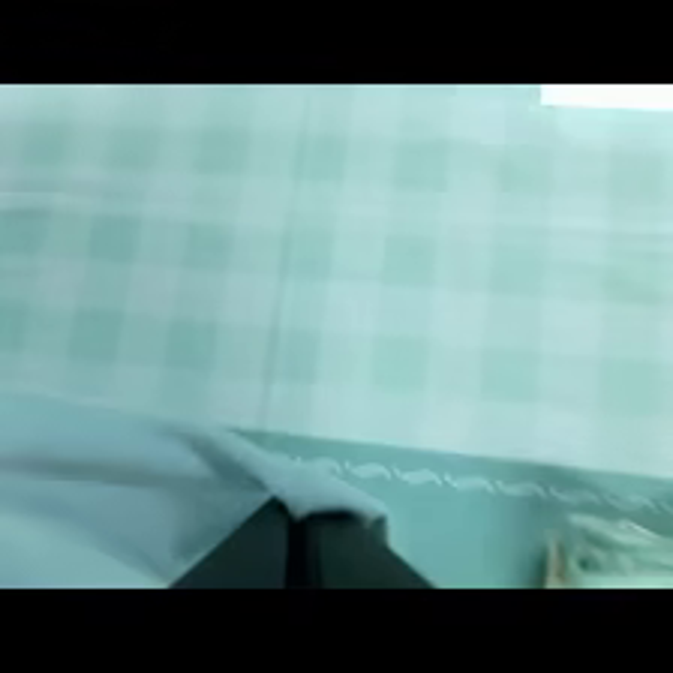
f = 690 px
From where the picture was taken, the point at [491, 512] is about 480 mm away.
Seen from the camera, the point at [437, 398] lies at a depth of 504 mm.
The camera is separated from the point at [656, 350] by 487 mm.
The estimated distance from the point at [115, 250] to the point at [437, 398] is 282 mm.
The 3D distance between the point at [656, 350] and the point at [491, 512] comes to 164 mm.
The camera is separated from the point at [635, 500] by 467 mm.
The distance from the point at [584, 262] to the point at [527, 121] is 120 mm.
